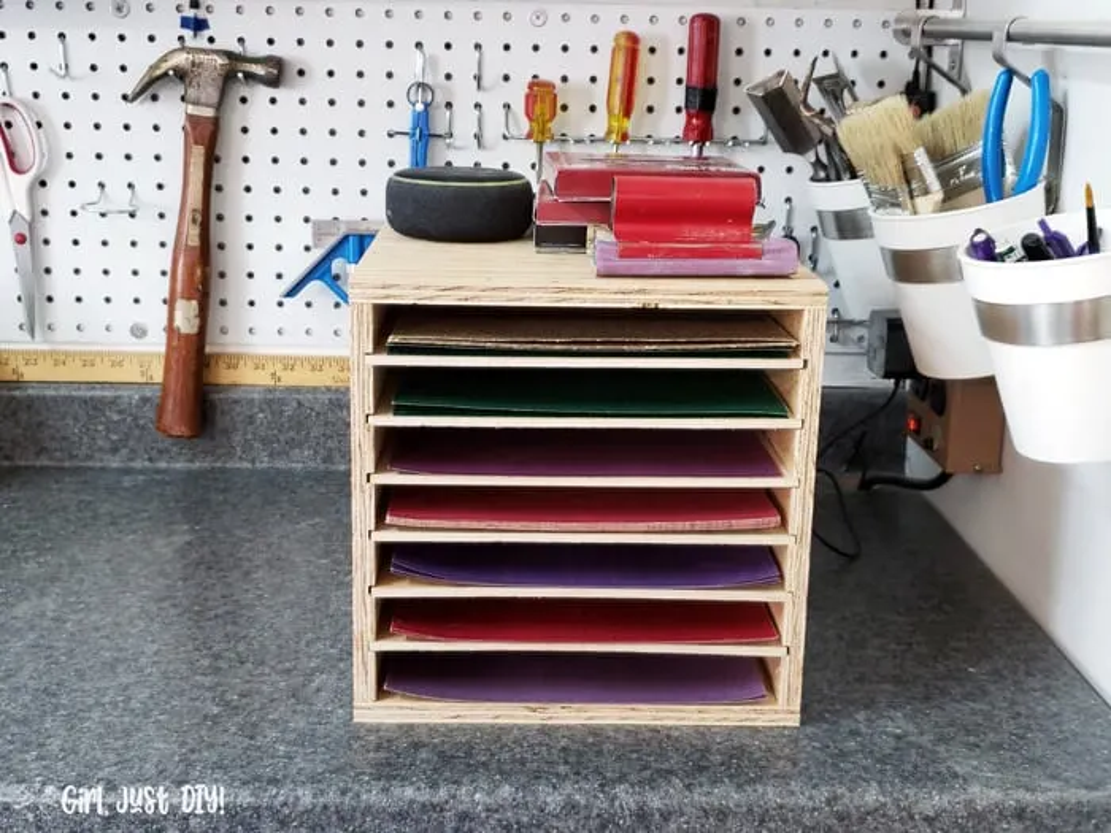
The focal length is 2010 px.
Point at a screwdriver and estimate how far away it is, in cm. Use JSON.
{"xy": [702, 81], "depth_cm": 171.8}
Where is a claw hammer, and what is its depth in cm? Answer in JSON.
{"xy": [194, 221], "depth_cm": 175.1}
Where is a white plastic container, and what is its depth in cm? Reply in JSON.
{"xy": [943, 281], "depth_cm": 144.7}
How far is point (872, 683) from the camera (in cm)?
146.5
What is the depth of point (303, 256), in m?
1.802
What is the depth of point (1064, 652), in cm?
150.1
